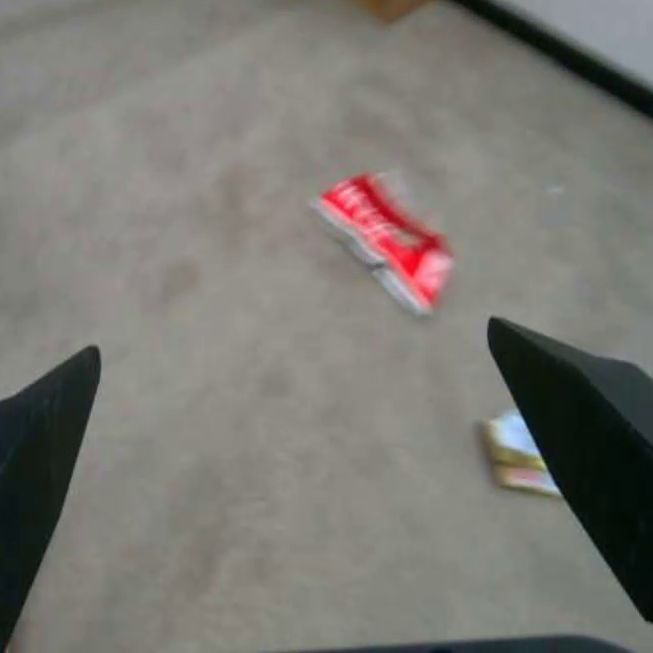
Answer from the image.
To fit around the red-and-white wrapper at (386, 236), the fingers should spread 7.3 cm.
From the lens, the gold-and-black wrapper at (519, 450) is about 45.3 cm away.
